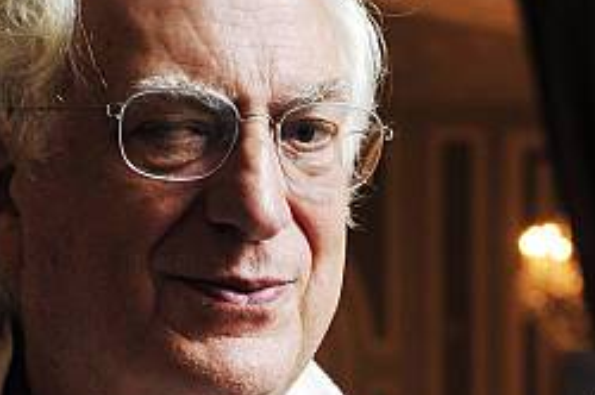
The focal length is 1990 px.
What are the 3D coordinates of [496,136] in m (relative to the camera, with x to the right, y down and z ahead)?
(0.97, -0.30, 9.72)

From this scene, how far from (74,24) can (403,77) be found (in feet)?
26.2

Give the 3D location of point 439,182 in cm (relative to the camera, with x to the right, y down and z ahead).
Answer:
(68, -8, 959)

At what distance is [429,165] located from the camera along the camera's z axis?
956 centimetres

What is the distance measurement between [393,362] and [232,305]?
8298 mm

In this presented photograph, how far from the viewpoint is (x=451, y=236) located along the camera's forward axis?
379 inches

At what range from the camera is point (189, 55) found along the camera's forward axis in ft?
4.12

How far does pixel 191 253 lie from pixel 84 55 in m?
0.14

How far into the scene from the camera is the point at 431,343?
9.62 metres

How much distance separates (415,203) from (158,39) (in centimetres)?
834

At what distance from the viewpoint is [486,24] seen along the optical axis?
8165 mm

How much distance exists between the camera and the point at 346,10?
4.48 ft

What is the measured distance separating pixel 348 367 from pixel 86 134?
7.79 meters

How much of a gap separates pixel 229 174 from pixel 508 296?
8.74m

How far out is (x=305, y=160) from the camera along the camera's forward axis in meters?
1.29

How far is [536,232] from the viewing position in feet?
31.2

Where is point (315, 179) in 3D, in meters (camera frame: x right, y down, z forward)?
(0.01, -0.01, 1.30)

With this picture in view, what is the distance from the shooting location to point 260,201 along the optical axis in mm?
1258
